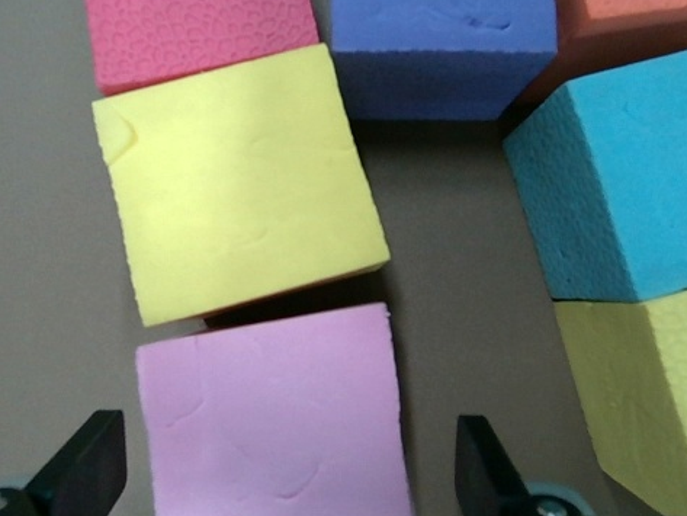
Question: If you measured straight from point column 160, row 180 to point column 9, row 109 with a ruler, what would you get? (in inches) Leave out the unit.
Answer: 4.2

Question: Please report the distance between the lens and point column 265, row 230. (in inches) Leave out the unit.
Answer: 5.5

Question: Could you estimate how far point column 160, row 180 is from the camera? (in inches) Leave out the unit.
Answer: 5.5

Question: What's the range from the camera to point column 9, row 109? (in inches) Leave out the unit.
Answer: 8.0

